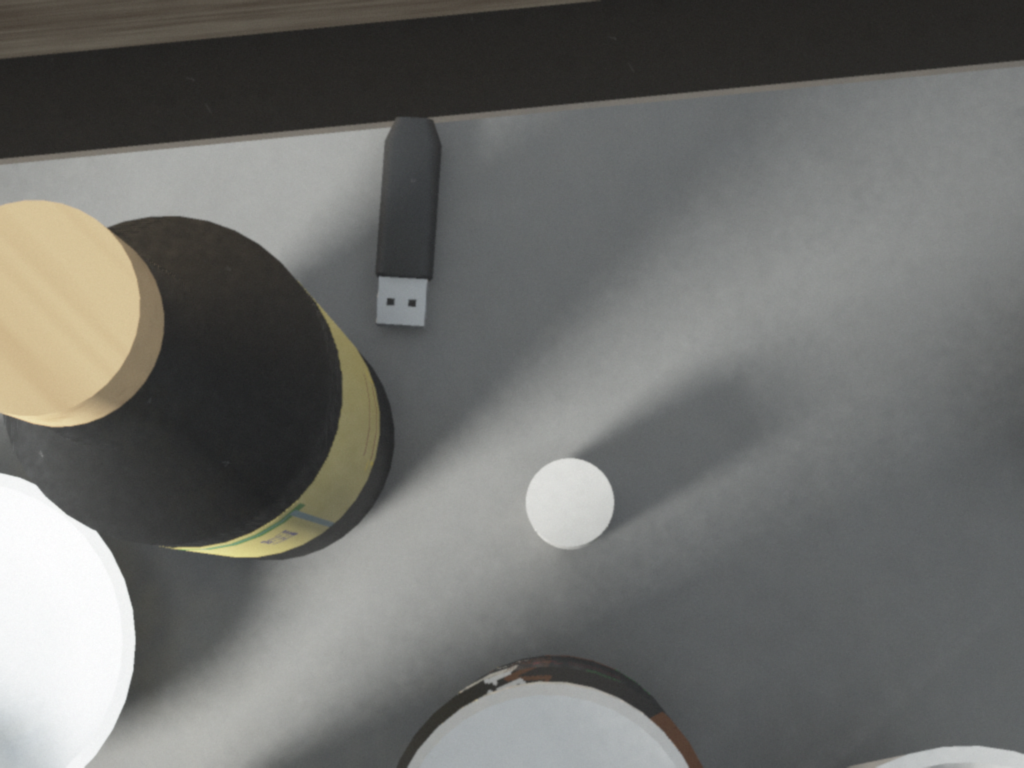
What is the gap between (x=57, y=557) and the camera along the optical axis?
512 millimetres

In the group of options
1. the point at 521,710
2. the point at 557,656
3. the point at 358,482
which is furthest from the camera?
the point at 557,656

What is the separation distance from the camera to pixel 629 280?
0.52 metres

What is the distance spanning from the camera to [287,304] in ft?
1.23

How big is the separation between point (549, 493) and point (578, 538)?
0.01 m

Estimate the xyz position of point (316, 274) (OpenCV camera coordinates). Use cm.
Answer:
(-4.8, -2.7, 52.5)

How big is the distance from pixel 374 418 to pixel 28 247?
0.18 m

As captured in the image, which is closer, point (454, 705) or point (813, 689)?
point (454, 705)

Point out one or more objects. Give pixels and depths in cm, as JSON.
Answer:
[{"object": "plug", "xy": [407, 222], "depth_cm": 51.7}]

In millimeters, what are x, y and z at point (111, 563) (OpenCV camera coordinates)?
(-93, 42, 494)

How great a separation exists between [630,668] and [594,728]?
0.397 ft

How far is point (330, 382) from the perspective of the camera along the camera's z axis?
1.268ft

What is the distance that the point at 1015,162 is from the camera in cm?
52.2

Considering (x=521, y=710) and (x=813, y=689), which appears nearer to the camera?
(x=521, y=710)

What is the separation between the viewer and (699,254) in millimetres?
522

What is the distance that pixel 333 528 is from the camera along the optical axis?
0.49 meters

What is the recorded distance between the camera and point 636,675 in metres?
0.51

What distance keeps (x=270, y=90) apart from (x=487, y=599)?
29.43 inches
